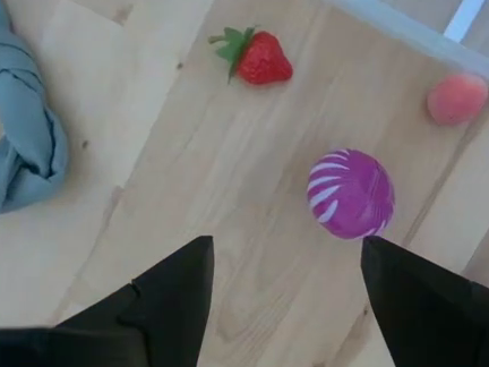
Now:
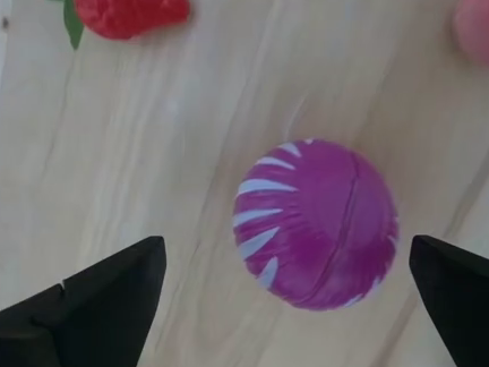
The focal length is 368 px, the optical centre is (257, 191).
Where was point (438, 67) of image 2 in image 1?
[417, 123]
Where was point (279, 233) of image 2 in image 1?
[338, 189]
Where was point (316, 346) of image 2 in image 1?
[334, 285]
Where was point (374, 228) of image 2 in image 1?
[384, 194]
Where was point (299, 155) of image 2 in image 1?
[348, 154]
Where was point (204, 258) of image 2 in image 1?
[272, 219]
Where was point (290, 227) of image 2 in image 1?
[344, 186]
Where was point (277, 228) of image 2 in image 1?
[338, 186]
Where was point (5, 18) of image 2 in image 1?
[180, 63]
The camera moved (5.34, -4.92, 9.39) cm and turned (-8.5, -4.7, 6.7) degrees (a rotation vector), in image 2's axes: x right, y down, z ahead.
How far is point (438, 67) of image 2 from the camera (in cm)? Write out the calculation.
Same point in image 1: (417, 123)
Lens distortion: small
Without the rotation = (417, 123) rotated by (8.5, 4.7, -6.7) degrees = (449, 38)
Shift in y = 38 - 67 = -29 px
Pixels from centre = 38 - 191 = -153 px
Depth = (focal length * move down - pixels from centre * move ahead) / shift = (368 * (-4.92) - (-153) * 9.39) / (-29) = (-1810.56 - (-1436.67)) / (-29) = -373.89 / (-29) = 12.9 cm
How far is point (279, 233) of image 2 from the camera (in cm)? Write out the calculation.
Same point in image 1: (338, 189)
Lens distortion: small
Without the rotation = (338, 189) rotated by (8.5, 4.7, -6.7) degrees = (368, 122)
Shift in y = 122 - 233 = -111 px
Pixels from centre = 122 - 191 = -69 px
Depth = (focal length * move down - pixels from centre * move ahead) / shift = (368 * (-4.92) - (-69) * 9.39) / (-111) = (-1810.56 - (-647.91)) / (-111) = -1162.65 / (-111) = 10.5 cm
